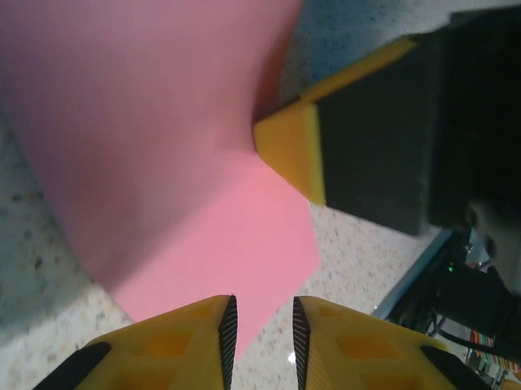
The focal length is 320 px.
* **the pink paper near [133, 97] L-R distance from jaws:** 1.5 inches left.
* **Up or down in image to aim the jaws at the pink paper:** Up.
* **viewer distance to the pink paper:** 3.7 inches.
